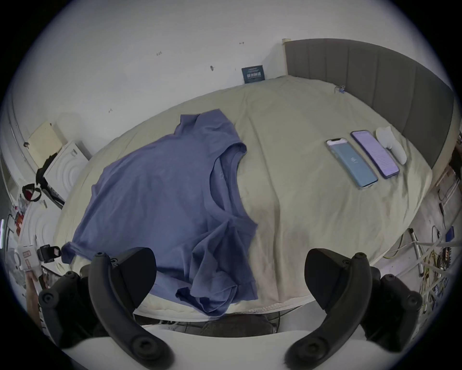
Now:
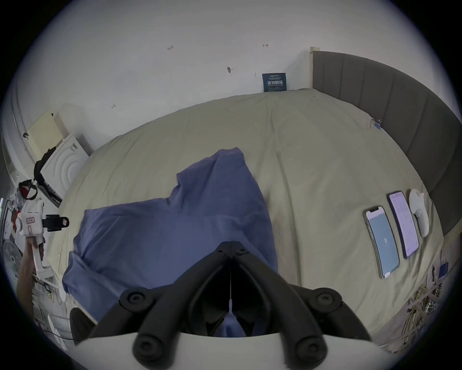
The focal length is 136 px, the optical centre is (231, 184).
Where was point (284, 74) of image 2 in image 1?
[261, 66]
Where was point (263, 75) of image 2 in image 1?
[243, 69]
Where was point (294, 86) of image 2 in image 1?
[272, 76]
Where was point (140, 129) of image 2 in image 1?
[137, 127]
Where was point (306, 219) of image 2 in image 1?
[273, 148]
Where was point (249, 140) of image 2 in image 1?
[228, 113]
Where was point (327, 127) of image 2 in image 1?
[294, 97]
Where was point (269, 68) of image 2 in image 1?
[247, 62]
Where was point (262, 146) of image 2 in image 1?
[238, 115]
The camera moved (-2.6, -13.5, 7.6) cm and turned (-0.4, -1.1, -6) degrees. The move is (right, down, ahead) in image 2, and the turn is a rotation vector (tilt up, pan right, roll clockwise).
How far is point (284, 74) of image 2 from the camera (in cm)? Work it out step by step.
Match in image 1: (261, 66)
Lens distortion: too large to triangulate
Depth ≈ 73.5 cm
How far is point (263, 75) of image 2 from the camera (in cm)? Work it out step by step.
Match in image 1: (243, 69)
Lens distortion: too large to triangulate
Depth ≈ 75.1 cm
